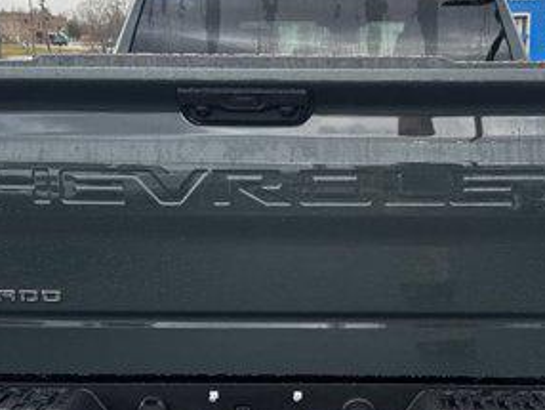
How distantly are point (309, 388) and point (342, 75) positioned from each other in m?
0.86

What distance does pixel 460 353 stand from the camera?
223 cm

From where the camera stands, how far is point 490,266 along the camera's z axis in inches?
84.7

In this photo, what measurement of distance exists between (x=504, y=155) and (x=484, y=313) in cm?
43

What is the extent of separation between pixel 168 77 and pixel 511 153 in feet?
2.98

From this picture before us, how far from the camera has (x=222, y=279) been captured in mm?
2256

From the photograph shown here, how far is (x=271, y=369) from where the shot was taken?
2.30 m

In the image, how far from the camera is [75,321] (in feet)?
7.69

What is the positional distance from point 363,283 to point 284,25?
6.57ft

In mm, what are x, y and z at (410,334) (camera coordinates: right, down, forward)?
(374, 351, 2225)

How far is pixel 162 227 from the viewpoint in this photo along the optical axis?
2250 millimetres

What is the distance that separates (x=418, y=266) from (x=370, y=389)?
388 millimetres

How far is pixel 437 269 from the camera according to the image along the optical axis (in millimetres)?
2172

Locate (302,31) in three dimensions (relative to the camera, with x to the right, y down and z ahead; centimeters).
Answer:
(14, -81, 392)

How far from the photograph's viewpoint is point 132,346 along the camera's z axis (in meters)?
2.34

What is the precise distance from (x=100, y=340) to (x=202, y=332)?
0.94 feet

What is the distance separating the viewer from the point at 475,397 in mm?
2228

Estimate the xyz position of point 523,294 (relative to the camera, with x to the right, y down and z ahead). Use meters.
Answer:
(0.67, 0.24, 2.16)
